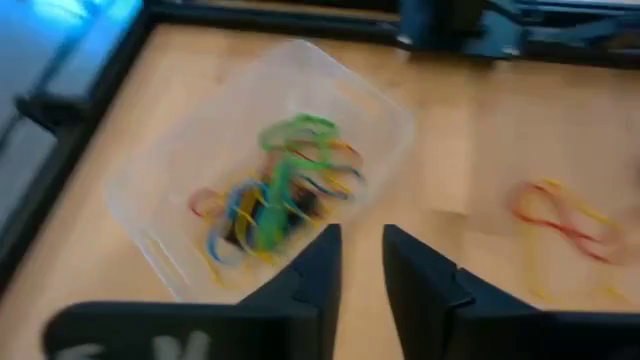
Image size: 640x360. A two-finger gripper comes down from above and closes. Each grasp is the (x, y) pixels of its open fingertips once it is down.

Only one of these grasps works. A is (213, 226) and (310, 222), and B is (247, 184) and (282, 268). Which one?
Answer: B

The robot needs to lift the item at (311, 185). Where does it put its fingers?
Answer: [[225, 199], [301, 252]]

